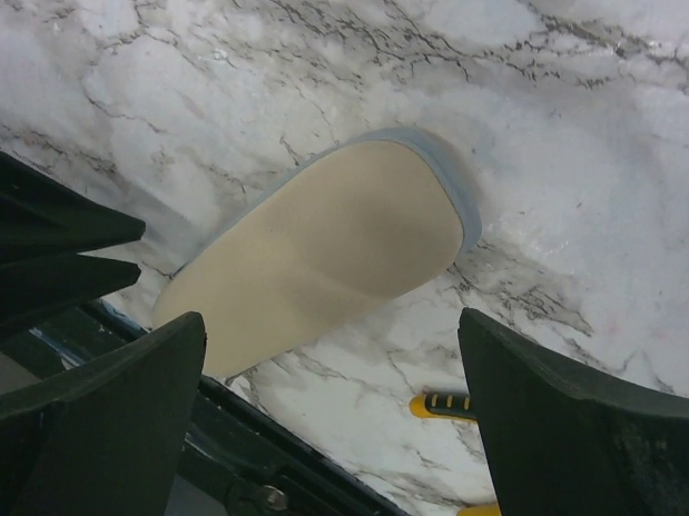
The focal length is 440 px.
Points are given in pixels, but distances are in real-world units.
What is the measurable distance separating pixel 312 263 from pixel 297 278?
0.012 metres

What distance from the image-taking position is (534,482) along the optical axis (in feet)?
0.288

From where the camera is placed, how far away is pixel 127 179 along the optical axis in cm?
27.2

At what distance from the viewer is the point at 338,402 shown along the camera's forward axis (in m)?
0.300

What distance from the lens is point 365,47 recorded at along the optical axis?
0.192 metres

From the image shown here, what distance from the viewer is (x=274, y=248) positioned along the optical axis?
20.6 cm

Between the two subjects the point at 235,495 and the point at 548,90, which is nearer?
the point at 548,90

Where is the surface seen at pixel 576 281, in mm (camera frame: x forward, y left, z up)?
(208, -112, -12)

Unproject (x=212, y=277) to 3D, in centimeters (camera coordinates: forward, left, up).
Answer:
(22.3, 6.7, -1.0)

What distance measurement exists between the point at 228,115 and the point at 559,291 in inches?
7.50

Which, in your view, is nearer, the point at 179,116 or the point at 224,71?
the point at 224,71

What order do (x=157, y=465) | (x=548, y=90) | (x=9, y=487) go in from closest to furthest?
1. (x=9, y=487)
2. (x=157, y=465)
3. (x=548, y=90)

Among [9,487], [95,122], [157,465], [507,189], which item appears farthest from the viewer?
[95,122]

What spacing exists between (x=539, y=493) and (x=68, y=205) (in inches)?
9.62

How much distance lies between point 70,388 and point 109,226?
0.551 ft

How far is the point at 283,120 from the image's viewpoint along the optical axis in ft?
0.722

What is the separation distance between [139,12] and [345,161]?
136 mm

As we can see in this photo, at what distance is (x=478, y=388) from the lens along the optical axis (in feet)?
0.409

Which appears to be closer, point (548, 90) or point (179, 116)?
point (548, 90)

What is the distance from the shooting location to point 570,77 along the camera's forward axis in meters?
0.172

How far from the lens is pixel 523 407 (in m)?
0.093

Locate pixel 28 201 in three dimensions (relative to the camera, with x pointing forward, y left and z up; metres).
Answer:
(0.218, 0.158, 0.028)

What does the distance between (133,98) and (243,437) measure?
0.265m
